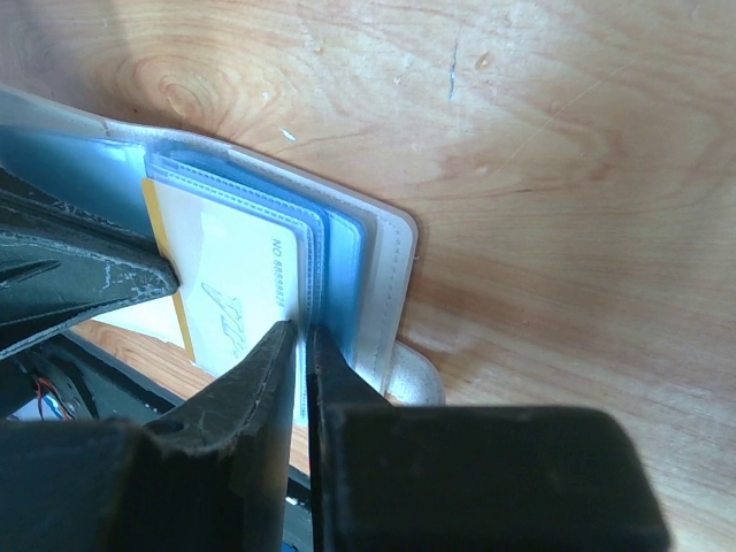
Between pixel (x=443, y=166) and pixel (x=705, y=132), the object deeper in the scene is pixel (x=443, y=166).
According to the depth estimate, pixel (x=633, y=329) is 4 in from the camera.
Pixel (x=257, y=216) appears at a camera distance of 5 in.
